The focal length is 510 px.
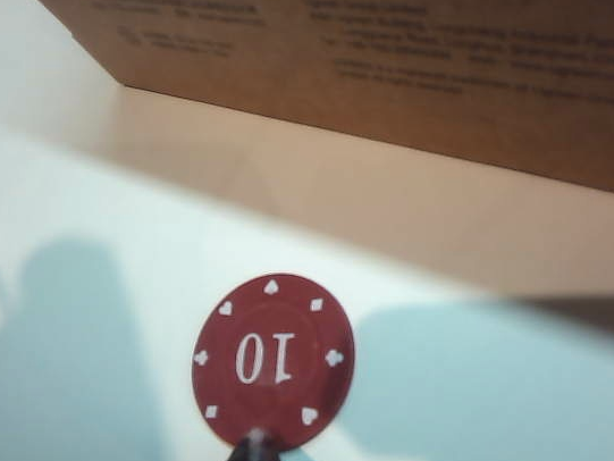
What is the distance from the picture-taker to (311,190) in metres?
0.127

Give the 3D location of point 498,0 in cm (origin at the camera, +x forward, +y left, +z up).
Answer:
(7.2, -2.6, 3.1)

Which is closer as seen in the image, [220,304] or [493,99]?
[493,99]

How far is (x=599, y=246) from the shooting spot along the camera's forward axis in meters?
0.097

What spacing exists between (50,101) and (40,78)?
1.5 cm

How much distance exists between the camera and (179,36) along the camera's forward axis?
0.123 meters

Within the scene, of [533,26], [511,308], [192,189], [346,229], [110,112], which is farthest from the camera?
[110,112]

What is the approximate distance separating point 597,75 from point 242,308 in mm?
84

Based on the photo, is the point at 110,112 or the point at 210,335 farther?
the point at 110,112

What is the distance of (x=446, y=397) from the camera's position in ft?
0.317

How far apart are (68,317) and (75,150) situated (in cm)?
5.7

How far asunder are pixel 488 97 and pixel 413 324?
4.5 cm

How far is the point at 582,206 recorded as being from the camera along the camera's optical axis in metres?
0.101

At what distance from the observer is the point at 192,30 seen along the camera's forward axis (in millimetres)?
118

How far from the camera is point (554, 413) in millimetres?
89

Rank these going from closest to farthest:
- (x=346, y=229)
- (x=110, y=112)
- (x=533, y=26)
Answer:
(x=533, y=26), (x=346, y=229), (x=110, y=112)

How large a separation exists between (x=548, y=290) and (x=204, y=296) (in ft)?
0.251

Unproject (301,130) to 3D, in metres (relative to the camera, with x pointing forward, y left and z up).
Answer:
(0.135, 0.001, 0.026)

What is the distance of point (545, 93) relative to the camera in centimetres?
8.4

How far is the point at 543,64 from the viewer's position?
0.256 ft

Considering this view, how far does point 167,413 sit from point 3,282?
76 millimetres

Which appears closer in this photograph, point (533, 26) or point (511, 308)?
point (533, 26)

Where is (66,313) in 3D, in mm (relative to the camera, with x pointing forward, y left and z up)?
(142, 66, -23)
